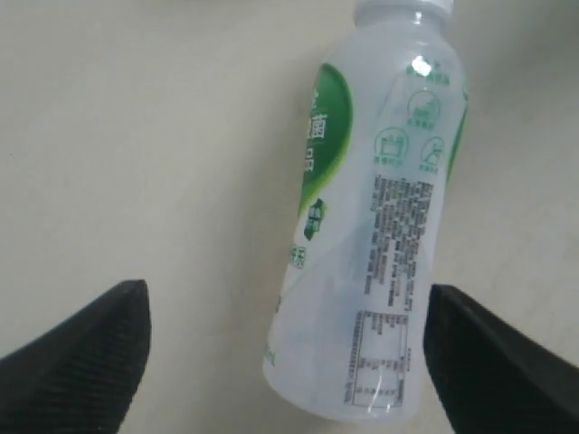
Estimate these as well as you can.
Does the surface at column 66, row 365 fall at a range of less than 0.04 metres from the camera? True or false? False
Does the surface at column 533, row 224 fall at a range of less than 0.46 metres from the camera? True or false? True
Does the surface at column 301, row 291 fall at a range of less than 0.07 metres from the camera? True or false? False
